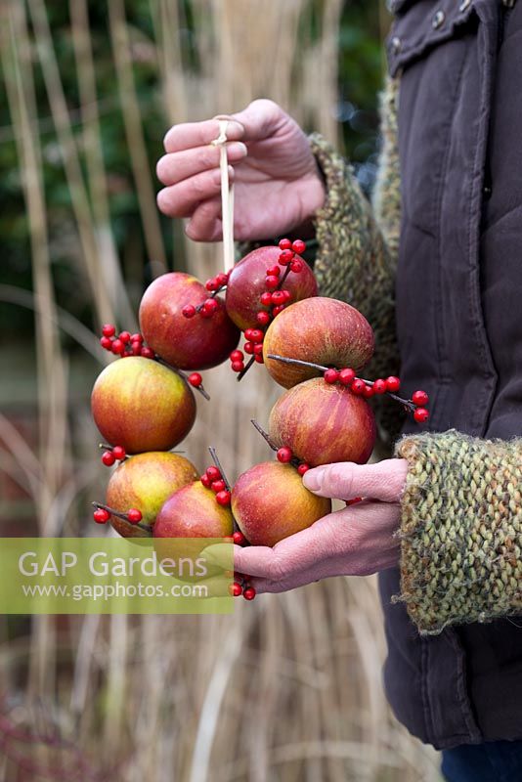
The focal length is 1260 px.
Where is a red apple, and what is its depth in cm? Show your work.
Pixel: (317, 339)
Opposite edges: (263, 352), (370, 326)
Span in the image = √((370 - 263)² + (352 - 326)²) = 110 px
Physical span ≈ 7.3 cm
Distance from the camera = focal length · physical span / span in the image = 1260 · 7.3 / 110 = 83.6 cm
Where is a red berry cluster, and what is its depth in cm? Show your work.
Pixel: (270, 302)
Opposite edges: (239, 371), (298, 238)
Span in the image = √((298 - 239)² + (371 - 238)²) = 145 px
Physical span ≈ 10.0 cm
Distance from the camera = focal length · physical span / span in the image = 1260 · 10.0 / 145 = 86.9 cm
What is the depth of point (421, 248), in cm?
101.1
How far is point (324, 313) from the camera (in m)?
0.83
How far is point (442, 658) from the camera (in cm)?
95.0
